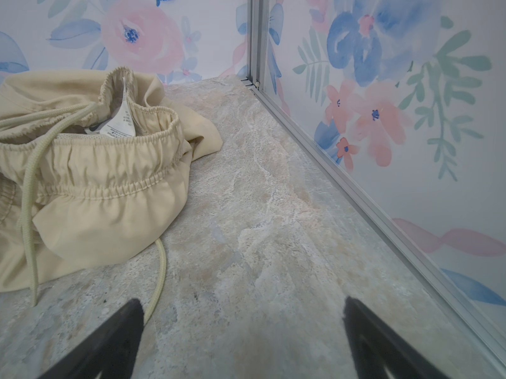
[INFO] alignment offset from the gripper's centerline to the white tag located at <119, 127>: Left: 0.133 m and up: 0.039 m
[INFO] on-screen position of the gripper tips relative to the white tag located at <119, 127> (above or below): Below
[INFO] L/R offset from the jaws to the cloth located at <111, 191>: Left: 0.103 m
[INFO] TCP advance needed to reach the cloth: 0.088 m
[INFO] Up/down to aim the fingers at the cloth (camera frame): Up
